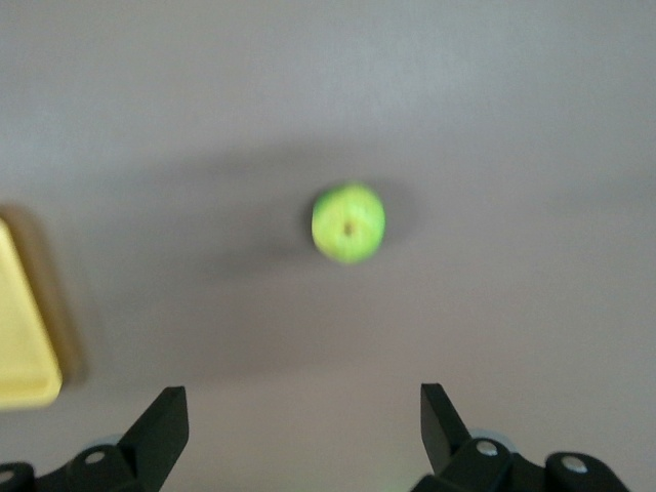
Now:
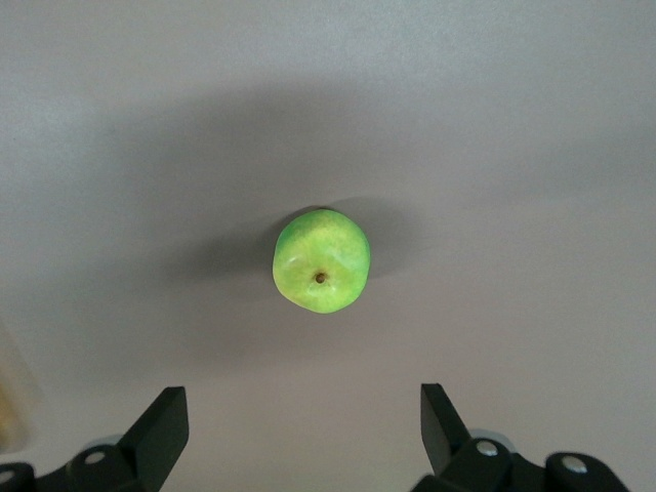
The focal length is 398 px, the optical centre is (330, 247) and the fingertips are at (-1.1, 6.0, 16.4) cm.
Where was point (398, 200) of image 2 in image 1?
[408, 181]
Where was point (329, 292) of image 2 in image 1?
[354, 242]
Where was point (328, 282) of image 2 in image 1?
[354, 234]
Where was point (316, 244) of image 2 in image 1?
[347, 203]
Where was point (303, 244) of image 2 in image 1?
[337, 203]
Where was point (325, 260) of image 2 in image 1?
[353, 215]
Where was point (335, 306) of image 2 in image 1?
[358, 255]
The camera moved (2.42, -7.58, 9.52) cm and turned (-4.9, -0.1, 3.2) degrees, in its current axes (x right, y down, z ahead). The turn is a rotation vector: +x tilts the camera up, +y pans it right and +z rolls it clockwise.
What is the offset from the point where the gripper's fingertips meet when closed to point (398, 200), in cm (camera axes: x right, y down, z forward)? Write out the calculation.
Same point in image 1: (408, 181)
Lens distortion: small
Corrected for the turn = (408, 181) rotated by (4.9, 0.1, -3.2) degrees = (405, 141)
Parallax in y = 141 - 200 = -59 px
Pixels from centre = 141 - 247 = -106 px
Depth = (focal length · move down - pixels from centre · move ahead) / parallax = (398 · (-7.58) - (-106) · 9.52) / (-59) = (-3016.84 - (-1009.12)) / (-59) = -2007.72 / (-59) = 34.0 cm
Right of the camera = (x - centre x) · depth / focal length = (398 - 330) · 34.0 / 398 = 5.8 cm
Down from the camera = (y - centre y) · depth / focal length = (200 - 247) · 34.0 / 398 = -4.0 cm
From the fingertips = (right, down, depth) - fingertips = (5.8, -4.0, 34.0) - (-1.1, 6.0, 16.4) = (6.9, -10.0, 17.6) cm
Between the fingers? no
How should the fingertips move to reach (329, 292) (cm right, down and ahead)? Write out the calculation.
Same point in image 1: (354, 242)
Lens distortion: small
Corrected for the turn = (354, 242) rotated by (4.9, 0.1, -3.2) degrees = (354, 206)
Parallax in y = 206 - 292 = -86 px
Pixels from centre = 206 - 247 = -41 px
Depth = (focal length · move down - pixels from centre · move ahead) / parallax = (398 · (-7.58) - (-41) · 9.52) / (-86) = (-3016.84 - (-390.32)) / (-86) = -2626.52 / (-86) = 30.5 cm
Right of the camera = (x - centre x) · depth / focal length = (329 - 330) · 30.5 / 398 = -0.1 cm
Down from the camera = (y - centre y) · depth / focal length = (292 - 247) · 30.5 / 398 = 3.4 cm
From the fingertips = (right, down, depth) - fingertips = (-0.1, 3.4, 30.5) - (-1.1, 6.0, 16.4) = (1.0, -2.6, 14.1) cm
Between the fingers? no
